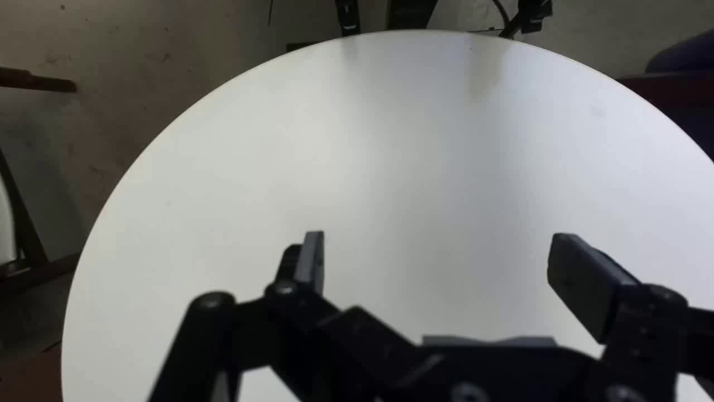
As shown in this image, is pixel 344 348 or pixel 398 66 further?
pixel 398 66

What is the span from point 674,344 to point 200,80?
1.471 meters

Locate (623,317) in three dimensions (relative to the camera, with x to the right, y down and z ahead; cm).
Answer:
(6.3, 2.8, 9.8)

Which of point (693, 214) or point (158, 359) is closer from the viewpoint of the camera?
point (693, 214)

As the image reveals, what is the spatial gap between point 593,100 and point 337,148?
0.293 m

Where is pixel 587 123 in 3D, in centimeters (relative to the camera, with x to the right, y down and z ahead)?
(25.7, -9.0, 46.2)

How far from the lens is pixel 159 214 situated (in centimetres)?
50.6

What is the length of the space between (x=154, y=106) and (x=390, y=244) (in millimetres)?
1203

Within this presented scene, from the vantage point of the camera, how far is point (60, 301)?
4.622 feet

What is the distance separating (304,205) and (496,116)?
0.246 m

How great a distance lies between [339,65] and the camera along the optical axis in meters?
0.472

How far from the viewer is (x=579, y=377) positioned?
0.087 meters

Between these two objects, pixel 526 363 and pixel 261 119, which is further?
pixel 261 119

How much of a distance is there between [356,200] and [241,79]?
0.196 meters

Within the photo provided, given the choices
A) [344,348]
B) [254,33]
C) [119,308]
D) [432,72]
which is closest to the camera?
[344,348]

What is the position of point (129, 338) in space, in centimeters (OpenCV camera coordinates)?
(-29.9, 17.7, 53.3)

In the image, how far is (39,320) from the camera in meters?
1.418

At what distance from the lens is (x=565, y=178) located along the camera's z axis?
1.550ft

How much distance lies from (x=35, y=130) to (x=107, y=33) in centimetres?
42.2

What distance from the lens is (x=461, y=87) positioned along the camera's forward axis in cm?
46.6

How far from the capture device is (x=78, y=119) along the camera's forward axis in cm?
139.5

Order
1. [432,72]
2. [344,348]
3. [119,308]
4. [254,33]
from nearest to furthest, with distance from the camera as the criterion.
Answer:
[344,348], [432,72], [119,308], [254,33]

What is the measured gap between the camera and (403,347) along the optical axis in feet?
0.286
